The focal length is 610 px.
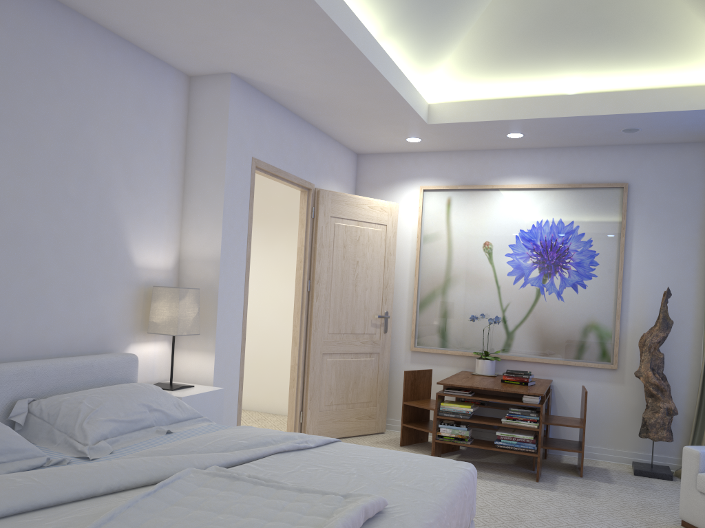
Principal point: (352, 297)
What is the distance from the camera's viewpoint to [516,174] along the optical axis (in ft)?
16.8

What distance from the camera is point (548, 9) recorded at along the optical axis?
3.82 m

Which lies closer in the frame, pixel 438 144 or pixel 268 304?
pixel 438 144

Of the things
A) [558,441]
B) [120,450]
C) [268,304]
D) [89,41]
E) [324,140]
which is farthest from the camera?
[268,304]

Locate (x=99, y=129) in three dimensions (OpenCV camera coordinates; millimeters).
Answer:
(-1307, -865, 3150)

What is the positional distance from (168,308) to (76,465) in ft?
4.89

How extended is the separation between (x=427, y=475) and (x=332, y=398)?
8.70 ft

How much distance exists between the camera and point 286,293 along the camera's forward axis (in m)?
5.89

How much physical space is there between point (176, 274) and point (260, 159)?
95cm

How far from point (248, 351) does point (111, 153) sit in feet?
10.2

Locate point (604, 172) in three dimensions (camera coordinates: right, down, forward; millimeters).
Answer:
(2008, -992, 4852)

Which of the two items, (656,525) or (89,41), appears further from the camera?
(656,525)

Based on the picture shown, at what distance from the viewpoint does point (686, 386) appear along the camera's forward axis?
461 centimetres

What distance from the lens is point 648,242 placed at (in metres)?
4.73

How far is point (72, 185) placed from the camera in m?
3.01

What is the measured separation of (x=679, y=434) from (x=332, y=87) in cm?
361

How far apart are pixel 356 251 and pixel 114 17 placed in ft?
8.47

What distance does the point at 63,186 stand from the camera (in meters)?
2.96

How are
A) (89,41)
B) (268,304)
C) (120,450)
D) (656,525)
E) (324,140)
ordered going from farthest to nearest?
(268,304) → (324,140) → (656,525) → (89,41) → (120,450)

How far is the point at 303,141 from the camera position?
4.63 meters

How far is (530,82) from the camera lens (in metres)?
4.31

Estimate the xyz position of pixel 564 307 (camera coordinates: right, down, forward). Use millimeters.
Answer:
(1714, 89, 4937)

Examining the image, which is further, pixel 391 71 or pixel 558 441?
pixel 558 441
